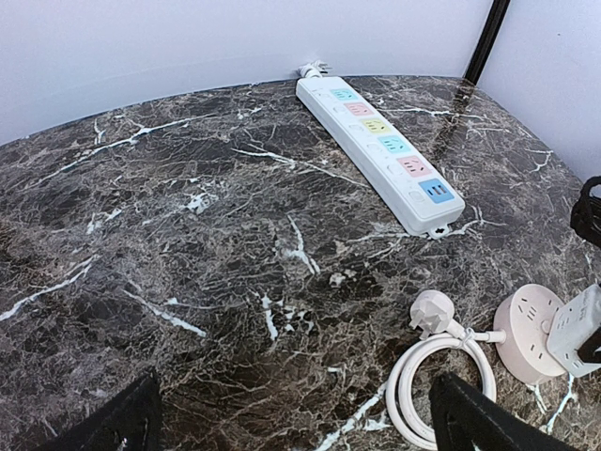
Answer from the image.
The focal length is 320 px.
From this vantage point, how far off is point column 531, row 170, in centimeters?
45.7
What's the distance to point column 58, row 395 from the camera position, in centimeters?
18.4
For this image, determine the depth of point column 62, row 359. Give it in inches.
8.0
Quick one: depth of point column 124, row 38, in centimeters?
37.7
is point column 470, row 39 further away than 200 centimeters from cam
No
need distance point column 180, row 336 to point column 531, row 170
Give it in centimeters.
58.9
